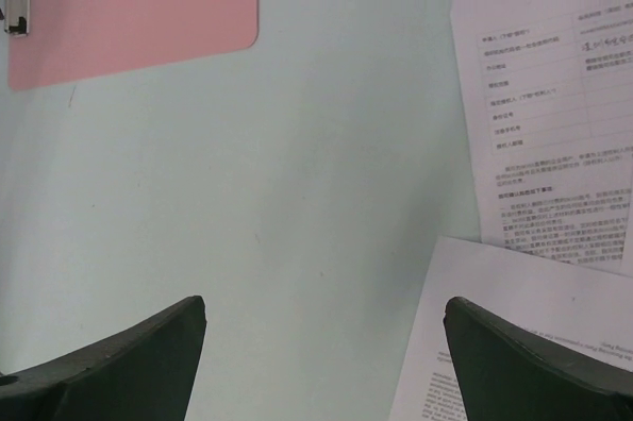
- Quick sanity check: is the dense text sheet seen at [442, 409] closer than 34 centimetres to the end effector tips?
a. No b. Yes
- b.
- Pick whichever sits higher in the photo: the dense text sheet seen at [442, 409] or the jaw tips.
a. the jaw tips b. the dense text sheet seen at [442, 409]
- a.
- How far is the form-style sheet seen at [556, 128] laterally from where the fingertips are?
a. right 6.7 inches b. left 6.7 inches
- a.
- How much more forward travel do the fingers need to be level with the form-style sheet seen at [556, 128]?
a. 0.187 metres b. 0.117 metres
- a.
